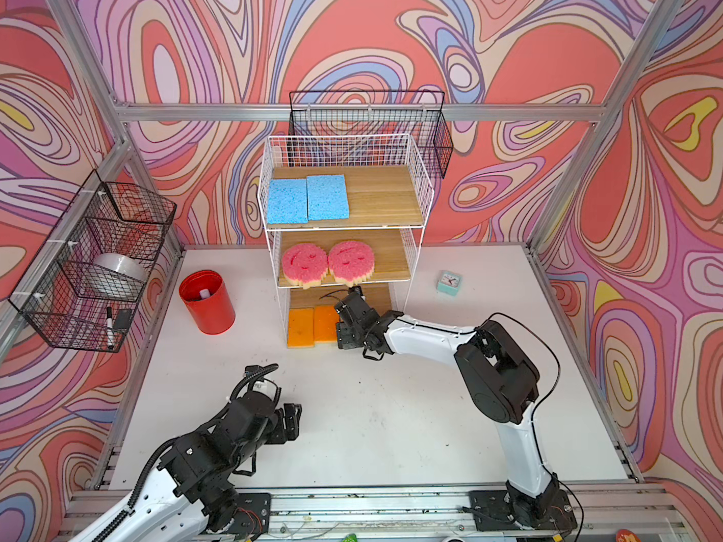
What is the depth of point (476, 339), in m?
0.581
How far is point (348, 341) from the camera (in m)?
0.896
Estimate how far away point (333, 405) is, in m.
0.888
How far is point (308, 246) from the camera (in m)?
0.839
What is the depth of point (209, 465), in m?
0.536
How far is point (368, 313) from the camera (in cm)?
78.7
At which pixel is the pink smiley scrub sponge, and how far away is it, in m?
(304, 263), 0.806 m
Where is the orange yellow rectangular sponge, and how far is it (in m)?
(301, 323), 1.004 m
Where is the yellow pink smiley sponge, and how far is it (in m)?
(351, 262), 0.806 m
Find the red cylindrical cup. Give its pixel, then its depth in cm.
(205, 291), 100.5 cm
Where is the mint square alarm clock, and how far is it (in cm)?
(448, 281), 112.2 cm
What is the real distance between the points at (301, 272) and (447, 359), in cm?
34.8
